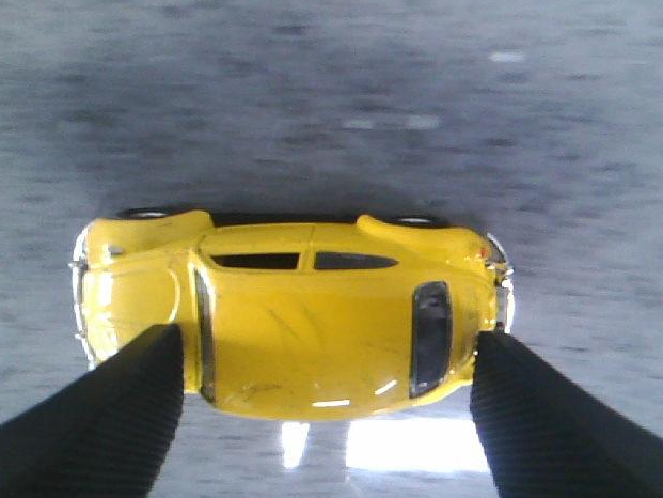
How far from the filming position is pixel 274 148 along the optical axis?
14.0 cm

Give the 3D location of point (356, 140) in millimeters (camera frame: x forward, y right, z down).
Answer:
(139, 7, -29)

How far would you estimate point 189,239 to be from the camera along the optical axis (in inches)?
4.65

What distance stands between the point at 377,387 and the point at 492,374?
2.4 cm

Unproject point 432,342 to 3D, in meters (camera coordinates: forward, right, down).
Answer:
(0.116, 0.022, 0.020)

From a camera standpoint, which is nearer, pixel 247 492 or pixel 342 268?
pixel 342 268

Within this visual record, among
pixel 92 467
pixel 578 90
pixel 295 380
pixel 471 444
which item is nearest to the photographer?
pixel 92 467

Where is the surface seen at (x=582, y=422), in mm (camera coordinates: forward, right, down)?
(78, 37, 25)

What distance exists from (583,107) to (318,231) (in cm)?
7.6

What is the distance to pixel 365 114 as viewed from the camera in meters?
0.14

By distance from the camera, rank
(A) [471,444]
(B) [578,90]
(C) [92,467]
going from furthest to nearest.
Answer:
(A) [471,444]
(B) [578,90]
(C) [92,467]

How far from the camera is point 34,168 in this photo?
0.14 meters

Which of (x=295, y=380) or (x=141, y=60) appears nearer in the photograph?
(x=295, y=380)

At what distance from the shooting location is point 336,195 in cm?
14.2

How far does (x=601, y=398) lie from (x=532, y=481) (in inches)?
3.00

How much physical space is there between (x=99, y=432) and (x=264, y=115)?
0.286 feet

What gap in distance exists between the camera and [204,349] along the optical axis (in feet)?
0.38

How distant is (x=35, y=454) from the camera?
0.219 feet

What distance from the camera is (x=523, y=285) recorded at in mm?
146

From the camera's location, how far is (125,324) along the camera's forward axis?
117 mm

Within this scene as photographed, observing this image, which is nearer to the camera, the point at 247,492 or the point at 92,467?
the point at 92,467

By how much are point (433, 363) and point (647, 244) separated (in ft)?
0.24

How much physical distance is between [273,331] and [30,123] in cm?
8.9
